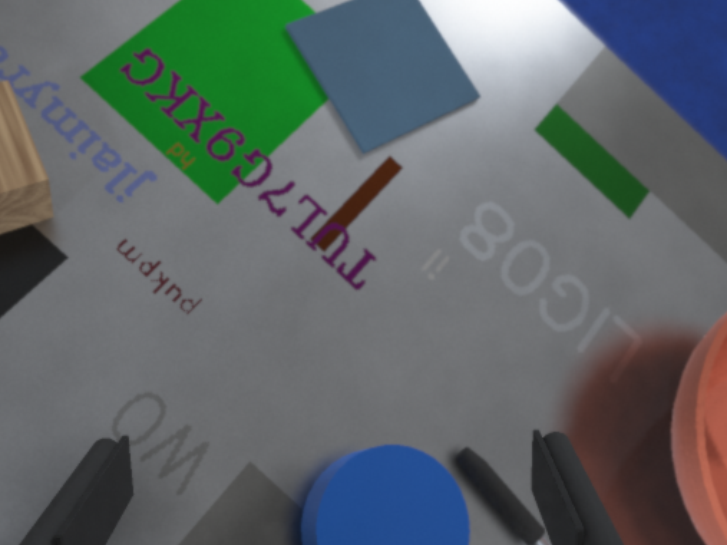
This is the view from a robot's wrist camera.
the plug @ [506, 504] depth (from camera):
26.5 cm.
farther object (the cap @ [386, 529] | the tile @ [383, 63]):
The tile.
closer to camera (the spot at pixel [614, 191] vs the spot at pixel [182, 349]):
The spot at pixel [182, 349].
viewer distance to the spot at pixel [644, 115]:
33.7 cm.
